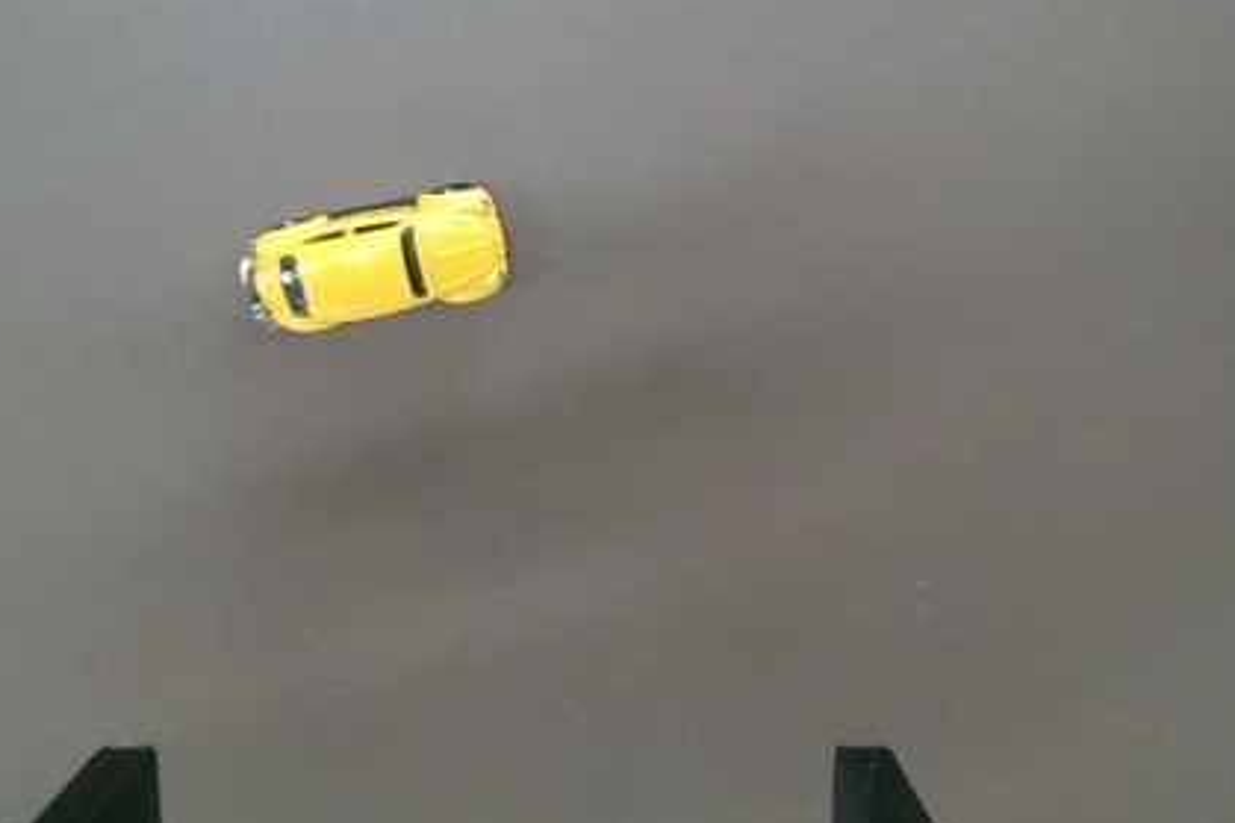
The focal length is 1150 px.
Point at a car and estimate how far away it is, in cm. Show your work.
Position in the image: (378, 255)
Edge pixels: (249, 291), (505, 234)
Size in pixels = sqrt((505 - 249)**2 + (291 - 234)**2) = 262 px
Actual size ~ 11.0 cm
Depth = focal length * actual size / size in pixels = 1150 * 11.0 / 262 = 48.3 cm
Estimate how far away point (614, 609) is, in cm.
54.7
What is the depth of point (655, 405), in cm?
52.2
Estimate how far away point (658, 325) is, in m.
0.512
